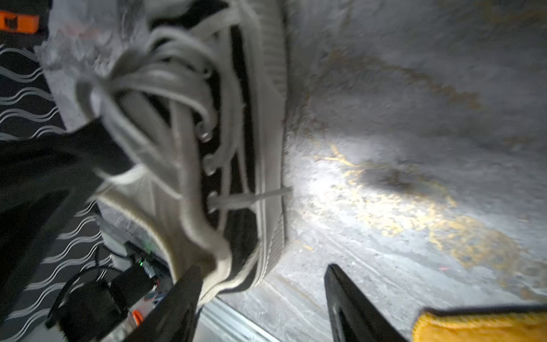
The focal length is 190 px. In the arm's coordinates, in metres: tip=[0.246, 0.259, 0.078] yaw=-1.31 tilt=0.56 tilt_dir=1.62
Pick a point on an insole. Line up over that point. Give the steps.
Insole: pixel (479, 327)
Spot straight below the gripper: (312, 208)
Offset right in the image ≈ 0.104 m
Offset up in the image ≈ -0.039 m
Image right, in the arm's axes = (cos(yaw), sin(yaw)) = (cos(-1.31), sin(-1.31)) = (0.258, -0.966)
Image up, in the arm's axes = (-sin(yaw), cos(yaw)) = (0.966, 0.258)
Move = offset right × image right + offset up × image up = 0.104 × (0.258, -0.966) + (-0.039) × (0.966, 0.258) = (-0.011, -0.111) m
Target = tip + move = (0.246, 0.259) + (-0.011, -0.111) = (0.235, 0.148) m
Length of the move = √((-0.011)² + (-0.111)²) = 0.112 m
Lined up to begin with (within 0.02 m)? 0.112 ≥ 0.02, so no
